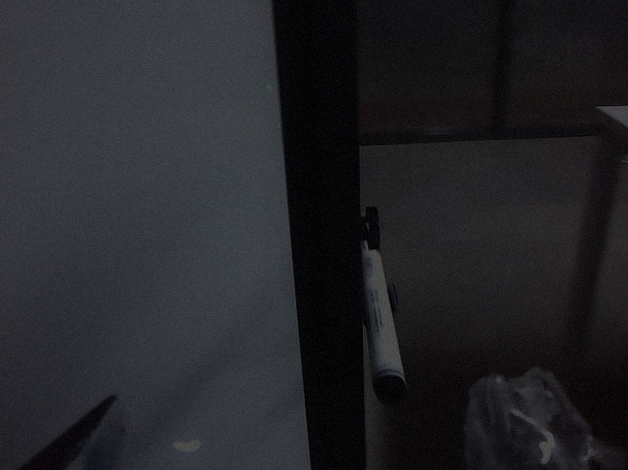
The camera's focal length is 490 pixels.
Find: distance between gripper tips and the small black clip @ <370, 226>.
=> The small black clip @ <370, 226> is 6.5 inches away.
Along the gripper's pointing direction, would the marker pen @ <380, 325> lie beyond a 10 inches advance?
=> No.
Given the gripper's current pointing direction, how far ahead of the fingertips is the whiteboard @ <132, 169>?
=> Something like 6.1 inches.
